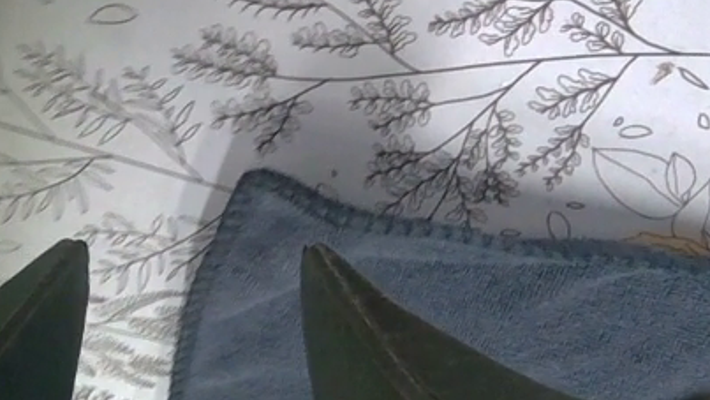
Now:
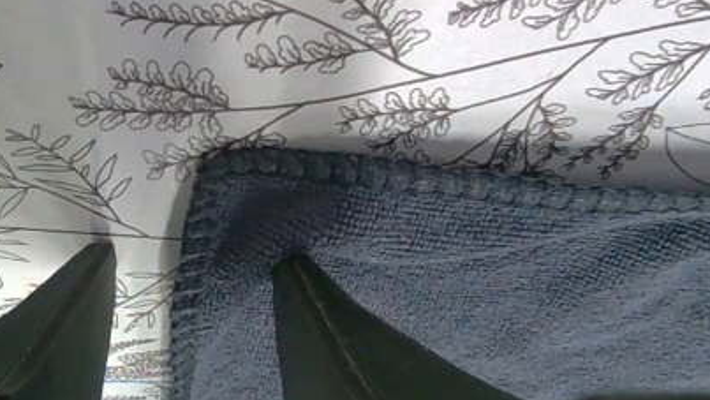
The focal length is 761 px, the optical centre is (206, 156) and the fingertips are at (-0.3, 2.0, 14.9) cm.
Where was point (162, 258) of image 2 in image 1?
[208, 206]
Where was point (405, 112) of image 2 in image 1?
[398, 99]
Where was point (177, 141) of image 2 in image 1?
[237, 97]
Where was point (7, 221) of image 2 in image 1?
[106, 147]
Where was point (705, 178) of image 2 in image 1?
[630, 204]
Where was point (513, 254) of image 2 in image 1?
[470, 266]
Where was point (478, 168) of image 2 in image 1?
[450, 162]
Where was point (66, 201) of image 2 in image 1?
[148, 137]
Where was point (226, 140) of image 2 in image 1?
[270, 102]
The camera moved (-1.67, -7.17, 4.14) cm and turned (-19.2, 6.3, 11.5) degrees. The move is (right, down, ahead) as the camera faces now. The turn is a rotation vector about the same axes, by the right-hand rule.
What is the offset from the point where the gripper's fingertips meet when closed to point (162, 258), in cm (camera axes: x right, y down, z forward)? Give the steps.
In image 1: (208, 206)
Lens distortion: small
Without the rotation = (208, 206) rotated by (19.2, -6.3, -11.5) degrees = (106, -46)
Disparity in y = -46 - 258 = -304 px
Pixels from centre = -46 - 156 = -202 px
Depth = (focal length * move down - pixels from centre * move ahead) / disparity = (761 * (-7.17) - (-202) * 4.14) / (-304) = (-5456.37 - (-836.28)) / (-304) = -4620.09 / (-304) = 15.2 cm
Right of the camera = (x - centre x) * depth / focal length = (162 - 206) * 15.2 / 761 = -0.9 cm
Down from the camera = (y - centre y) * depth / focal length = (258 - 156) * 15.2 / 761 = 2.0 cm
Offset = (right, down, depth) - fingertips = (-0.9, 2.0, 15.2) - (-0.3, 2.0, 14.9) = (-0.6, 0.0, 0.3) cm
Between the fingers? yes
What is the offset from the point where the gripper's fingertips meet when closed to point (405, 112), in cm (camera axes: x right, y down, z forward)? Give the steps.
In image 1: (398, 99)
Lens distortion: small
Without the rotation = (398, 99) rotated by (19.2, -6.3, -11.5) degrees = (281, -202)
Disparity in y = -202 - 112 = -314 px
Pixels from centre = -202 - 156 = -358 px
Depth = (focal length * move down - pixels from centre * move ahead) / disparity = (761 * (-7.17) - (-358) * 4.14) / (-314) = (-5456.37 - (-1482.12)) / (-314) = -3974.25 / (-314) = 12.7 cm
Right of the camera = (x - centre x) * depth / focal length = (405 - 206) * 12.7 / 761 = 3.3 cm
Down from the camera = (y - centre y) * depth / focal length = (112 - 156) * 12.7 / 761 = -0.7 cm
Offset = (right, down, depth) - fingertips = (3.3, -0.7, 12.7) - (-0.3, 2.0, 14.9) = (3.6, -2.7, -2.2) cm
Between the fingers? no
